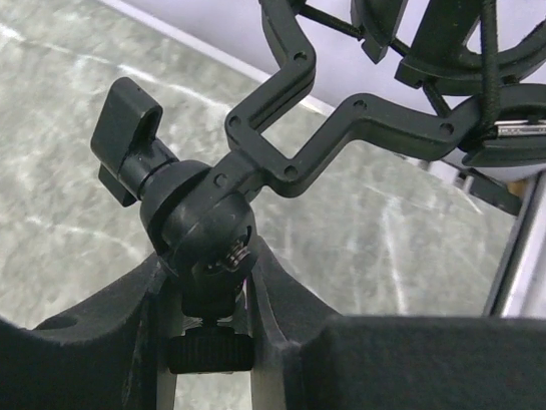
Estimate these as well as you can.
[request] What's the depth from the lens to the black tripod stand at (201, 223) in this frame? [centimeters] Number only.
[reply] 10.7
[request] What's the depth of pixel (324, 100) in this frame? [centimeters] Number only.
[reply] 33.2
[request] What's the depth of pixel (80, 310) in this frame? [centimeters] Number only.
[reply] 8.2
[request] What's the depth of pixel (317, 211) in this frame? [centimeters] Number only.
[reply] 30.7
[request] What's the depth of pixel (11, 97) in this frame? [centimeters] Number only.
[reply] 30.0
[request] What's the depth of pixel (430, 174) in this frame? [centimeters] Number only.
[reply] 32.7
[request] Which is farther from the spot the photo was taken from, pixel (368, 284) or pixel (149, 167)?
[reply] pixel (368, 284)
